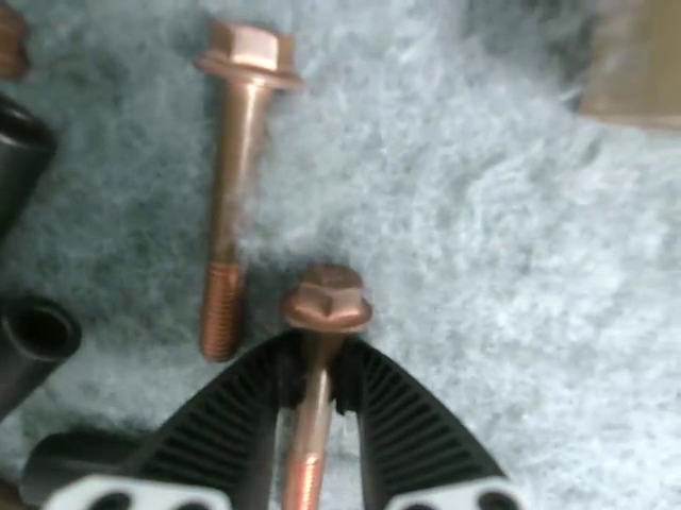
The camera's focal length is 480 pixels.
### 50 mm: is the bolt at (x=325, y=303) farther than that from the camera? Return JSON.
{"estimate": true}

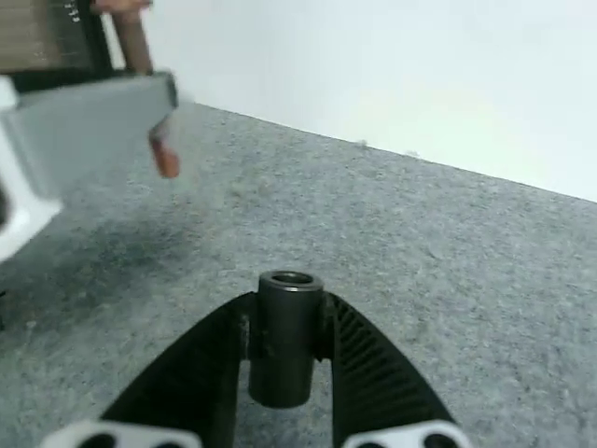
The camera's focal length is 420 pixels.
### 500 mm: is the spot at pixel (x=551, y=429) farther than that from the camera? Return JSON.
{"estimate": false}

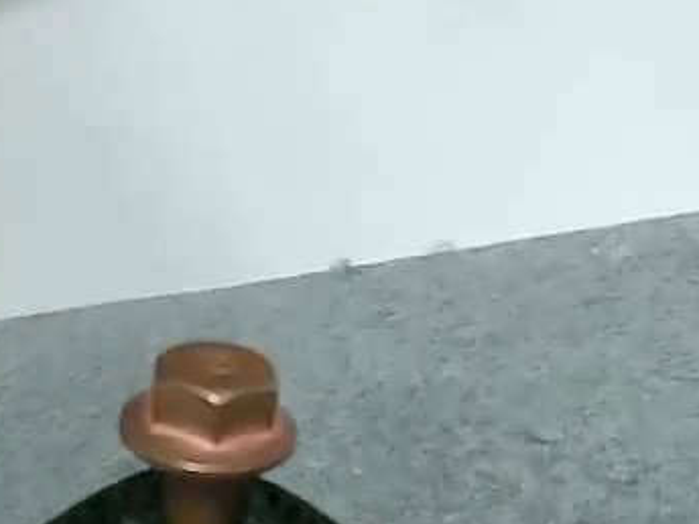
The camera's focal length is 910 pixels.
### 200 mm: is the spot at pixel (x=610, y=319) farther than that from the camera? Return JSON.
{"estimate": true}

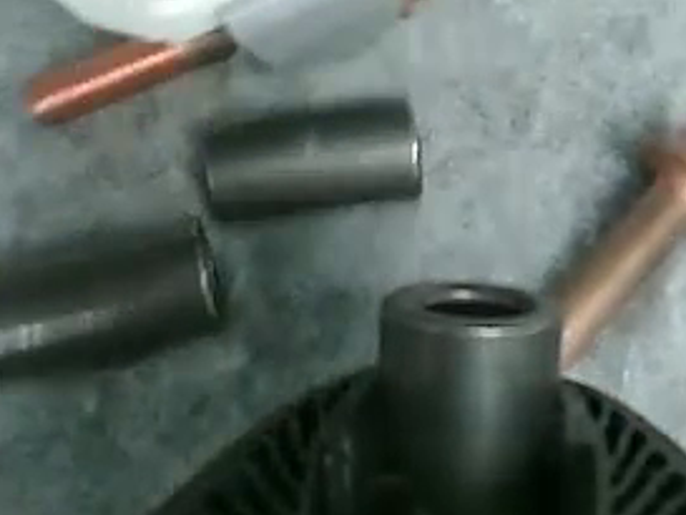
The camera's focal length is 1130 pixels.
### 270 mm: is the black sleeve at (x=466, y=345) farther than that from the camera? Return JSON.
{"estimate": false}

